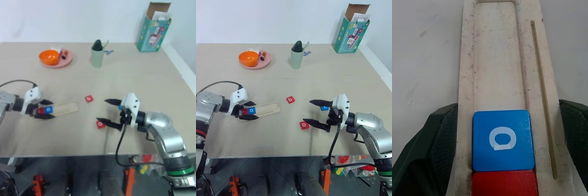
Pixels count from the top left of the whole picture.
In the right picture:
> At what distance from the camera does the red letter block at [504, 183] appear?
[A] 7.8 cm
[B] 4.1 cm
[A]
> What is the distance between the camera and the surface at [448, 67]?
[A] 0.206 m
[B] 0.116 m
[B]
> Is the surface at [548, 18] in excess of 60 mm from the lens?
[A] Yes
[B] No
[A]
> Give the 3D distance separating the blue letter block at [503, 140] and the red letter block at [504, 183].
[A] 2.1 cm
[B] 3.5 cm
[A]
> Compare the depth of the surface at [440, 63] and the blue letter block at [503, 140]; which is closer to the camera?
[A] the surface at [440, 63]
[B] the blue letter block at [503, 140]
[B]
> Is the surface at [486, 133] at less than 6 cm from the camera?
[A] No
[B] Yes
[A]
